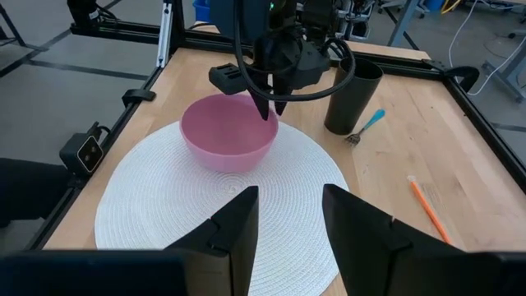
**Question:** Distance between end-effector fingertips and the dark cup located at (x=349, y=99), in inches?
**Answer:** Around 15in

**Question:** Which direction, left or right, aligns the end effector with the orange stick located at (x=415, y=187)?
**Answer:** Right

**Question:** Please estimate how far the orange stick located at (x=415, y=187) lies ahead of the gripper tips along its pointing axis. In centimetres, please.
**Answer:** Around 29cm

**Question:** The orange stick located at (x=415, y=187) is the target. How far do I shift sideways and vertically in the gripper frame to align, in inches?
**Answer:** Right by 10in and down by 6in

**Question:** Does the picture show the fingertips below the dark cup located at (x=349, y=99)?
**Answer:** Yes

